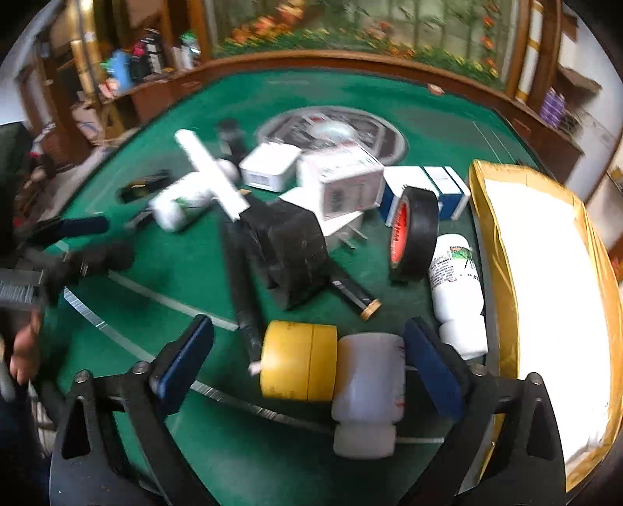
Of the white jar at (368, 383) and the black block at (292, 253), the more remote from the camera is the black block.
The picture puts the yellow tape roll at (298, 360) at a depth of 9.9 cm.
The estimated depth of the white bottle at (458, 288) from the camera is 11.9 cm.
Looking through the camera, the point at (129, 333) is about 13.8 cm away.
How much farther the gold-edged open box at (487, 241) is than the point at (324, 419) from the camera: 3.1 cm.
The z-distance from the camera to the point at (238, 359) is 13.1 cm.
